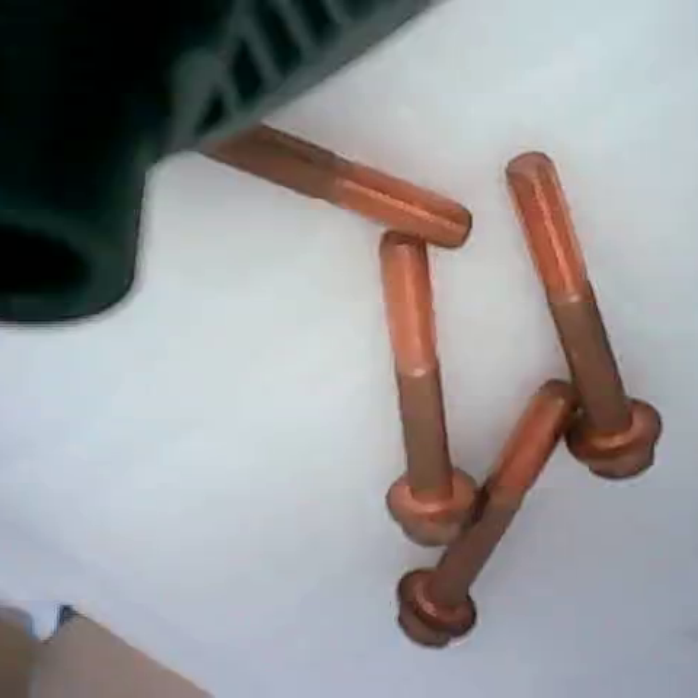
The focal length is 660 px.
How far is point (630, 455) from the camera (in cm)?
14.7
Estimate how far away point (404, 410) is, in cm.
14.7
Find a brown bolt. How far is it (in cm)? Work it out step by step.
Position in the image: (435, 604)
Endpoints: (418, 643), (535, 394)
Apparent span = √((535 - 418)² + (643 - 394)²) = 275 px
Actual span ≈ 6.3 cm
Distance from the camera = focal length · actual span / apparent span = 660 · 6.3 / 275 = 15.1 cm
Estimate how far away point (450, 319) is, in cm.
15.7
